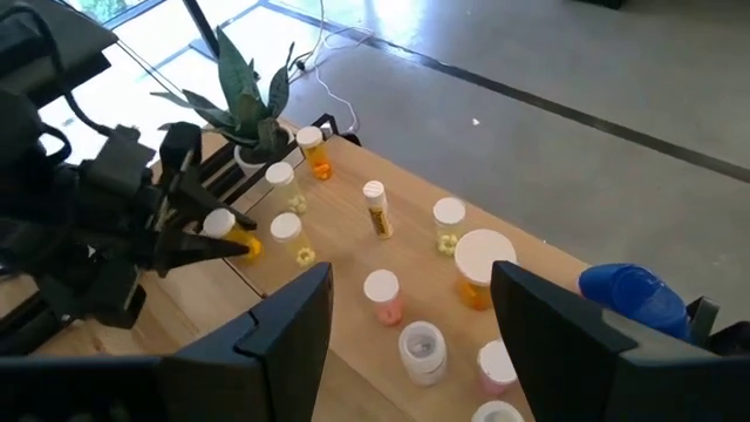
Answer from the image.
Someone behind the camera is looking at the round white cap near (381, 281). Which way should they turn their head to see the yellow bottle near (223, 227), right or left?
left
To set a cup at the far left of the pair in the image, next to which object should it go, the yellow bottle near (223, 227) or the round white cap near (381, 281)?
the yellow bottle
